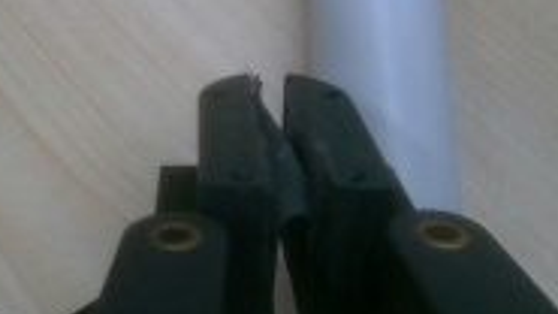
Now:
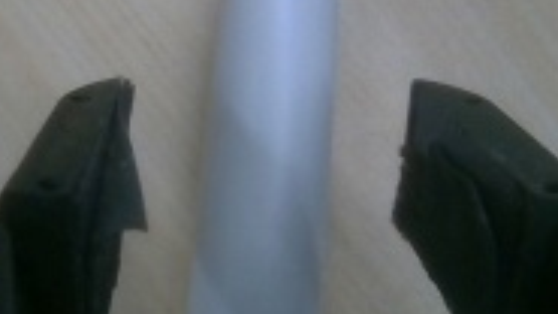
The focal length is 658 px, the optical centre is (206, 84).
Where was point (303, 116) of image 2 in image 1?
out of view
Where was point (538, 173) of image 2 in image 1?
on the gripper
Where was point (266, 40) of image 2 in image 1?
out of view
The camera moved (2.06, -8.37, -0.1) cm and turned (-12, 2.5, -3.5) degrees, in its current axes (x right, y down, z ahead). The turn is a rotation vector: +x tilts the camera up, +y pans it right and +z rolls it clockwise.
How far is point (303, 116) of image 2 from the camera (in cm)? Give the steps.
Match in image 1: out of view, so can't triangulate
Depth by eye ≈ 13.1 cm
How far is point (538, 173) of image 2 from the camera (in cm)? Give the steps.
Match in image 1: it moves with the camera, so can't triangulate
Depth by eye ≈ 7.2 cm
